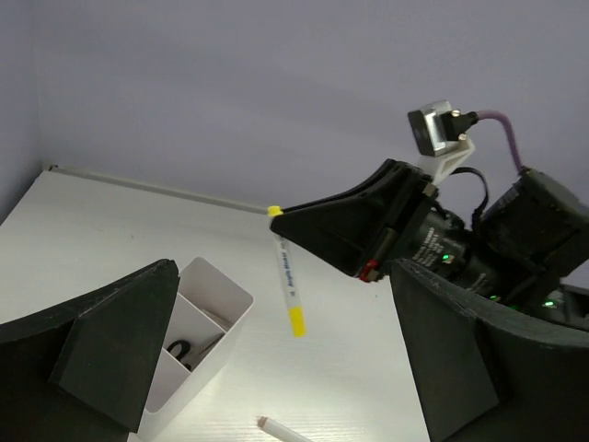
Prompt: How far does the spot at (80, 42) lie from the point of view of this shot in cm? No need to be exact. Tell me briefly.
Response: 58 cm, roughly.

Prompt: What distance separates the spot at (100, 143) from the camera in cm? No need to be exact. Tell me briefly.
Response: It's about 69 cm away.

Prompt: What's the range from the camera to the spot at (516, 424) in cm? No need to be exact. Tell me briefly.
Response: Looks like 7 cm.

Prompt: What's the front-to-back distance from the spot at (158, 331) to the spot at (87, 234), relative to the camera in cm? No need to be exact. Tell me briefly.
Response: 44 cm behind.

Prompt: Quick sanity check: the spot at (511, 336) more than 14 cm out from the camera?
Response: No

